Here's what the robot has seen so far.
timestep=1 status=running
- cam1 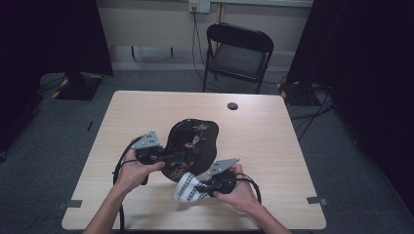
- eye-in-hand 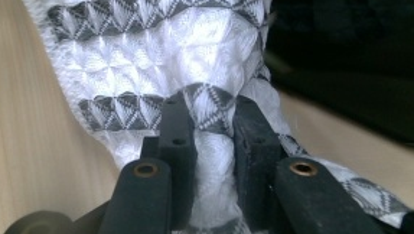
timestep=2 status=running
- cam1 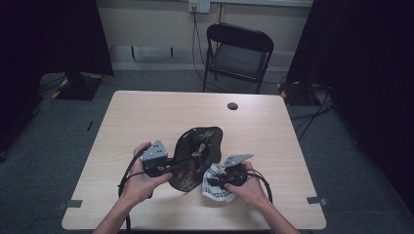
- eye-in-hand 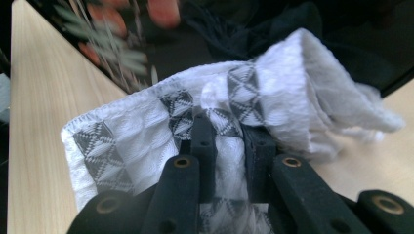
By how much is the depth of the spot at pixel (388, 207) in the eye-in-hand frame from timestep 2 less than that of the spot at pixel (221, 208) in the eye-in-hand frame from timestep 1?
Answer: 3.0 cm
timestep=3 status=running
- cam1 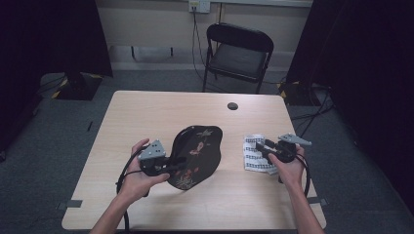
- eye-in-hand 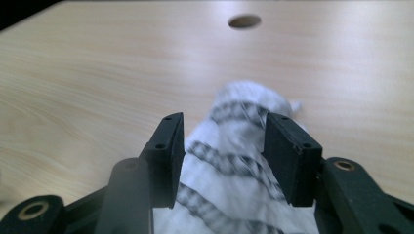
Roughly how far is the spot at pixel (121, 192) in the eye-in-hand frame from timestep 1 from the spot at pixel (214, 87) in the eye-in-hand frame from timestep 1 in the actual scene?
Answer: ~4.4 cm
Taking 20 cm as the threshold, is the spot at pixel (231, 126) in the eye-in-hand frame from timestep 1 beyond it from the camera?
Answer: no
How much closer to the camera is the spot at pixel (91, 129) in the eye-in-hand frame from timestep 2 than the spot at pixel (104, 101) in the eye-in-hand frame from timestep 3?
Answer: 15.9 cm
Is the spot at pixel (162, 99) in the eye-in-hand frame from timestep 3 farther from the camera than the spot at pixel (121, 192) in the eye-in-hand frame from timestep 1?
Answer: yes
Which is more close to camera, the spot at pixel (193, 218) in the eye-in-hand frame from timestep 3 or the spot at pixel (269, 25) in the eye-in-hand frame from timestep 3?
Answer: the spot at pixel (193, 218) in the eye-in-hand frame from timestep 3
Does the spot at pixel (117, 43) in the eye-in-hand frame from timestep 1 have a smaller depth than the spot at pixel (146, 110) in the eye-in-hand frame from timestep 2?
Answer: no
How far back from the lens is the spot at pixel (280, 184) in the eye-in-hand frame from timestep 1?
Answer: ~7.1 cm
